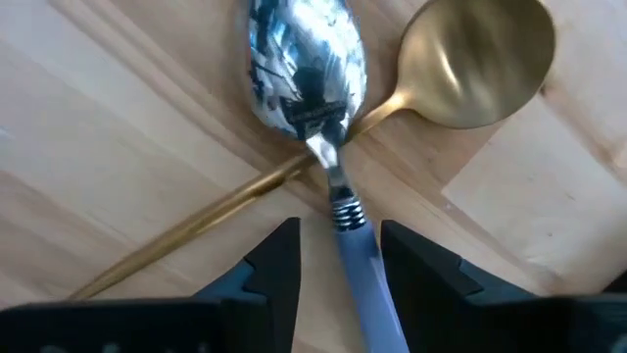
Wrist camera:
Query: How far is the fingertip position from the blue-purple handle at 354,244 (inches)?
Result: About 0.4in
